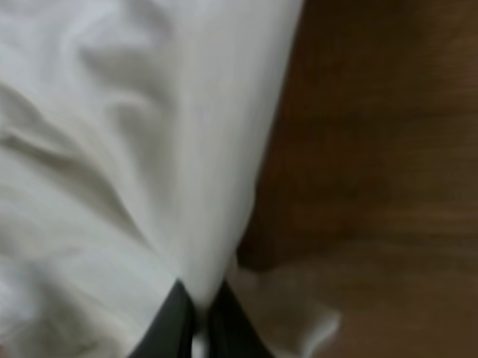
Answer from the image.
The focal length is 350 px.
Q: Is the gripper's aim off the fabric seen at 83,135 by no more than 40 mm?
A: No
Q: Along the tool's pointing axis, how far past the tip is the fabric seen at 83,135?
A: About 14.2 cm
